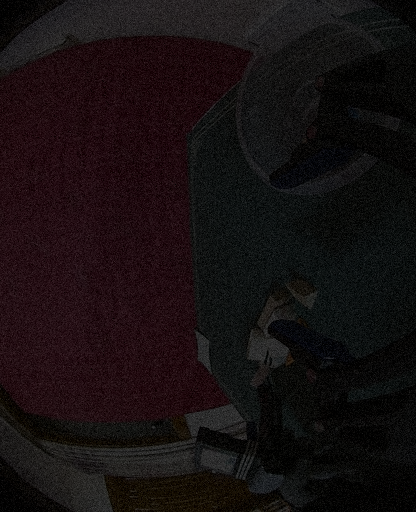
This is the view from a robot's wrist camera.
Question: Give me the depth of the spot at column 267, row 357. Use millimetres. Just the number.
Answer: 248

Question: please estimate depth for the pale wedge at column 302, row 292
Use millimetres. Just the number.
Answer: 200

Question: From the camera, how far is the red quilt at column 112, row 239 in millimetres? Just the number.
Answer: 515

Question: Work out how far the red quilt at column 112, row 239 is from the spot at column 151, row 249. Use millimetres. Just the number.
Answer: 123

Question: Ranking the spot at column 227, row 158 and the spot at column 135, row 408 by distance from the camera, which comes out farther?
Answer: spot at column 135, row 408

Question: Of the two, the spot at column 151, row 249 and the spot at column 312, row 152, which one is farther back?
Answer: spot at column 151, row 249

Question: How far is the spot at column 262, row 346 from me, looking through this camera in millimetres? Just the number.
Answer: 255

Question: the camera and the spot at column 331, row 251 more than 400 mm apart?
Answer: Nope

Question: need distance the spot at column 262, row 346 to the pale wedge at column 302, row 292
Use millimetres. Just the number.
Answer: 110

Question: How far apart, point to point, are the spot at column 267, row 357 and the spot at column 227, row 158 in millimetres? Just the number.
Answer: 351

